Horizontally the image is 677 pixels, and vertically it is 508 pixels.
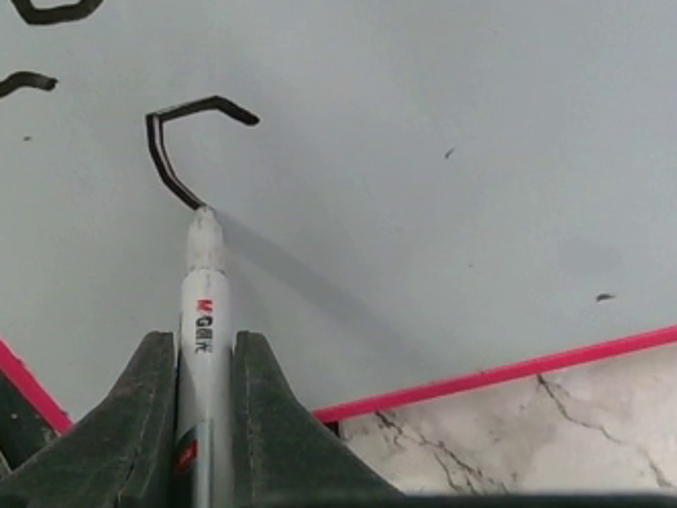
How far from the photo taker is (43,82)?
15.4 centimetres

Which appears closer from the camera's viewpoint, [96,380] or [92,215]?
[92,215]

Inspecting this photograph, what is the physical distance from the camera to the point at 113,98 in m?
0.159

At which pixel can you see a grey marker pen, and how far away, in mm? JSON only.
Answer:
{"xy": [200, 325], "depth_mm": 144}

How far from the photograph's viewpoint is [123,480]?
0.266 ft

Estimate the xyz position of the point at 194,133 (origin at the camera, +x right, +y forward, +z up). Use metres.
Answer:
(-0.031, 0.167, 0.025)

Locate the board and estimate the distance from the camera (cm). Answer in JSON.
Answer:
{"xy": [447, 60], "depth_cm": 16.2}

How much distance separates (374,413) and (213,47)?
145mm

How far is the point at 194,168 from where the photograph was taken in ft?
0.569

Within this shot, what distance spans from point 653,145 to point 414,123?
0.178 ft

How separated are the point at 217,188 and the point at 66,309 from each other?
0.055 metres

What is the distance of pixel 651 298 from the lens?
0.220 m

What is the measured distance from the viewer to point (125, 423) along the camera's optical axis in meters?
0.098

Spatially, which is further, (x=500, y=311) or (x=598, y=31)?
(x=500, y=311)

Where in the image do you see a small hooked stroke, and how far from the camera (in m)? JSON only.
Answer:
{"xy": [158, 143], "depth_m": 0.168}

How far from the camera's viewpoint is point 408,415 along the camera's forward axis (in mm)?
259

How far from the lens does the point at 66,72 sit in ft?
0.504

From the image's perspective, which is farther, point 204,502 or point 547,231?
point 547,231

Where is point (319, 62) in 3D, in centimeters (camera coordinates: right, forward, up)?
(-0.4, 15.9, 3.8)

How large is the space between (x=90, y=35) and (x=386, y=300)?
10.1 centimetres
